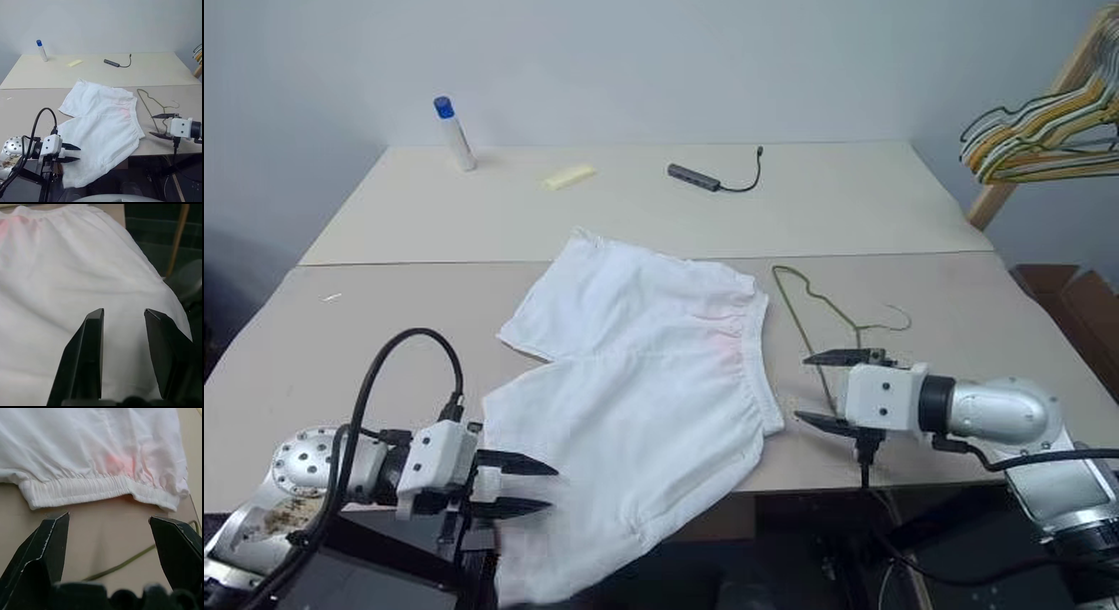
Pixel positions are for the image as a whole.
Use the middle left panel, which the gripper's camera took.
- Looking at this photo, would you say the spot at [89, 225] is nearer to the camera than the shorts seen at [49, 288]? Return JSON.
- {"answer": false}
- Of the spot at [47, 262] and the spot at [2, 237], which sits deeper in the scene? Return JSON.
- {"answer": "spot at [2, 237]"}
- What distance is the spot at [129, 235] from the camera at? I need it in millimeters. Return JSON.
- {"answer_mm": 229}
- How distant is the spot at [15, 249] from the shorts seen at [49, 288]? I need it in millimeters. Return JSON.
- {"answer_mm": 97}
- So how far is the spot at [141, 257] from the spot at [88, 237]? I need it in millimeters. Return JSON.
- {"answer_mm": 81}
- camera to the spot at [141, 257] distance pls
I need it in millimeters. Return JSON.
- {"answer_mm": 207}
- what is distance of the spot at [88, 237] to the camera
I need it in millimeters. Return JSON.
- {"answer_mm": 230}
